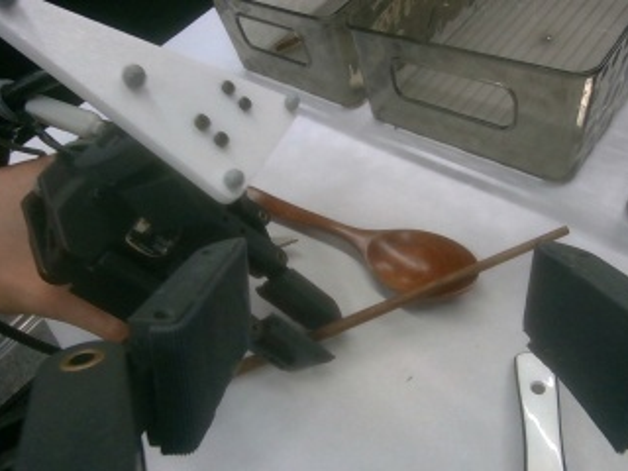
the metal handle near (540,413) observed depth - 168 millimetres
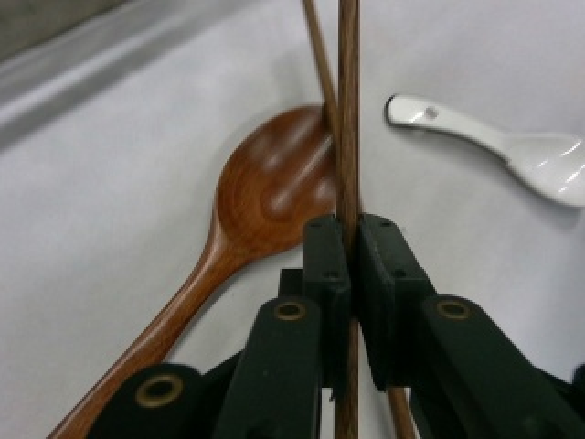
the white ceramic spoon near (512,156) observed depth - 198 millimetres
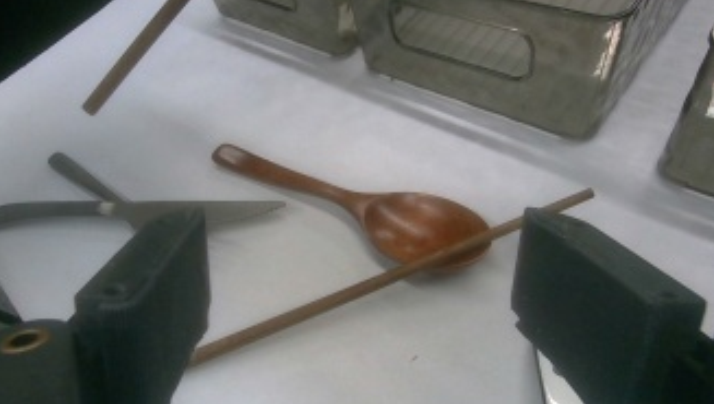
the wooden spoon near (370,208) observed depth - 246 millimetres
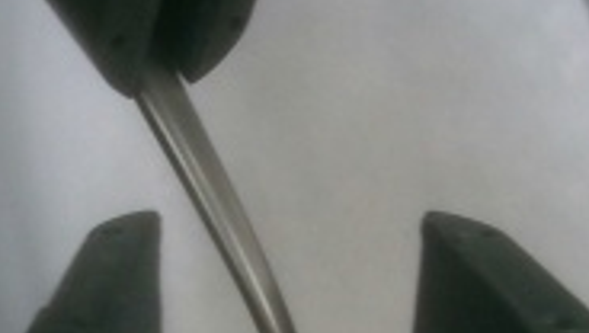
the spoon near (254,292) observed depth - 96 millimetres
